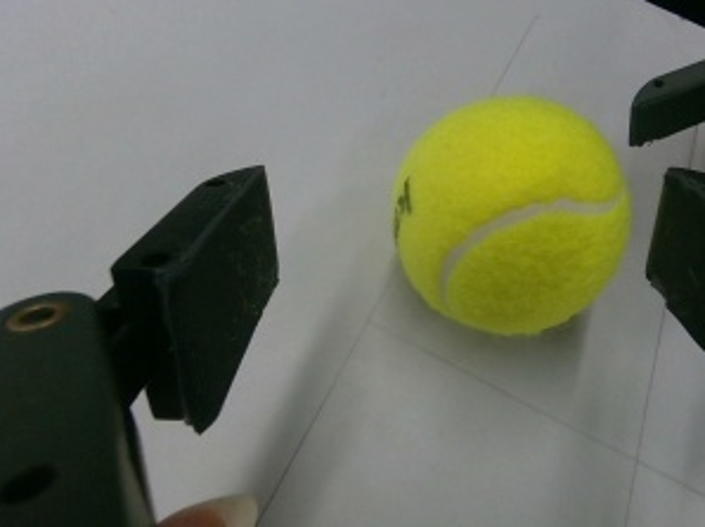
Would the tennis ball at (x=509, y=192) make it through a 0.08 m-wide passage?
yes
